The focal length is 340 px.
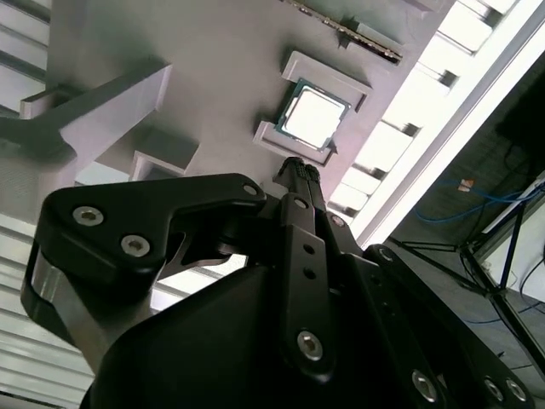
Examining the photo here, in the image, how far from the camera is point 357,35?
0.595 feet

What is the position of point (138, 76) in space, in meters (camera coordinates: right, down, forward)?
(-0.074, -0.070, 0.185)

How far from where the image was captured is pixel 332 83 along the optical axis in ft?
0.691

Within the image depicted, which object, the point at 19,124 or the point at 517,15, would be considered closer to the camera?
the point at 19,124

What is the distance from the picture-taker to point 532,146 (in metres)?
1.118

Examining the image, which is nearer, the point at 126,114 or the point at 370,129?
the point at 126,114

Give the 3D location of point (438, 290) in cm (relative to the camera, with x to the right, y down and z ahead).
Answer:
(74.4, 39.1, 149.5)

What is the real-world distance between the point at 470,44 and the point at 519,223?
1.076 meters

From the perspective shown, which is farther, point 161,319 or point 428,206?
point 428,206

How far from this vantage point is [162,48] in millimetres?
213

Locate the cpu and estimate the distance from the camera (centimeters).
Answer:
[313, 117], 21.9 centimeters

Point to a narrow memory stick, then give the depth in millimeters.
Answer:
(349, 30), 180 millimeters

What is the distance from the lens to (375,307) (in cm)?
8.2

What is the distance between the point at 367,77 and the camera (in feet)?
0.710

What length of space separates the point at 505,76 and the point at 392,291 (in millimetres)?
207

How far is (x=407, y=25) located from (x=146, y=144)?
17.8cm

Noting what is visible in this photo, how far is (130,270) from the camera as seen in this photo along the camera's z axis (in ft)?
0.224

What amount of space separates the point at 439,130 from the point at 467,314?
1662 mm

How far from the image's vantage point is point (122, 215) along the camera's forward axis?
0.080 metres
